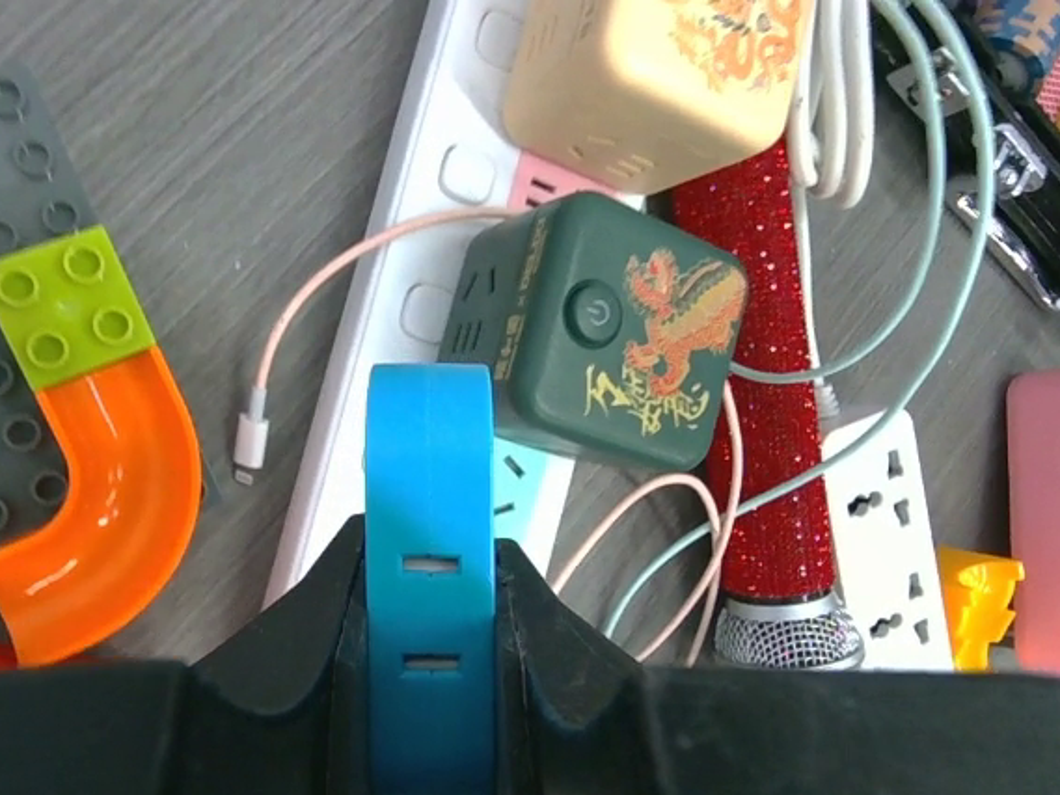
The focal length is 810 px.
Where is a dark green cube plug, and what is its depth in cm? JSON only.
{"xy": [602, 298], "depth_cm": 18.1}
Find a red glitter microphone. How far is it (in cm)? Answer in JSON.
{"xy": [783, 628], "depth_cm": 27.1}
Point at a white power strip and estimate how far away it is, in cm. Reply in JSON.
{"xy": [887, 566], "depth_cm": 30.3}
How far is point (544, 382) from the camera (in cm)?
17.9
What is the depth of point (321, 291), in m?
0.249
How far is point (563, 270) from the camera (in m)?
0.180
